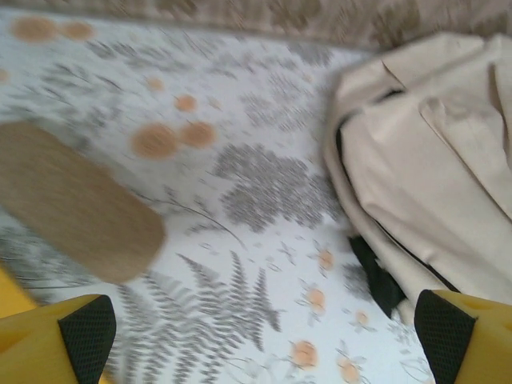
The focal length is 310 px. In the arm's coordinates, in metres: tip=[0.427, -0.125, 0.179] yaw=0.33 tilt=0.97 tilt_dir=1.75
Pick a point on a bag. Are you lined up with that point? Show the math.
Bag: at (418, 147)
Where the gripper would land if lowered straight down: (217, 339)
Offset right in the image ≈ 0.200 m
Offset up in the image ≈ 0.184 m
Image right, in the arm's axes = (cos(yaw), sin(yaw)) = (cos(0.33), sin(0.33)) = (0.946, 0.324)
Image up, in the arm's axes = (-sin(yaw), cos(yaw)) = (-0.324, 0.946)
Move = offset right × image right + offset up × image up = 0.200 × (0.946, 0.324) + 0.184 × (-0.324, 0.946) = (0.130, 0.239) m
New position = tip + move = (0.427, -0.125) + (0.130, 0.239) = (0.557, 0.114) m
Length of the move = √(0.130² + 0.239²) = 0.272 m
Lined up (within 0.02 m)? 0.272 ≥ 0.02, so no
